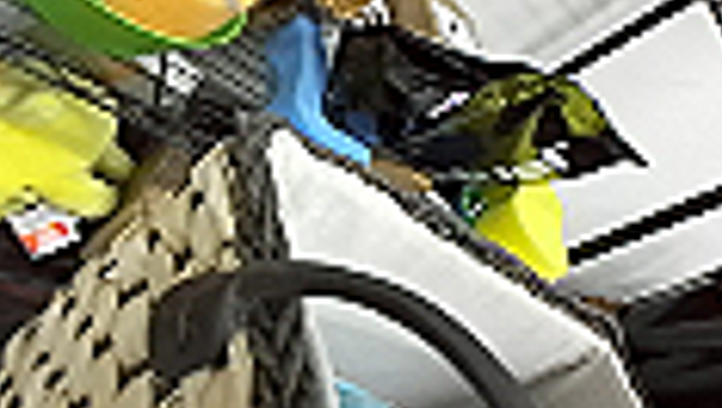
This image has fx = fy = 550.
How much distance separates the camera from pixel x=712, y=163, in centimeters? roughly 124.6 centimeters
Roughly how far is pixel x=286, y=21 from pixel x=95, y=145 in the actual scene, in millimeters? roughly 303 millimeters
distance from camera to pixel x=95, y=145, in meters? roughly 0.752 meters
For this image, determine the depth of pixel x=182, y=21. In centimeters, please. roughly 45.1 centimeters
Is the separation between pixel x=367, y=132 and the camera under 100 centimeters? yep
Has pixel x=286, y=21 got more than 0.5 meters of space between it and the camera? yep
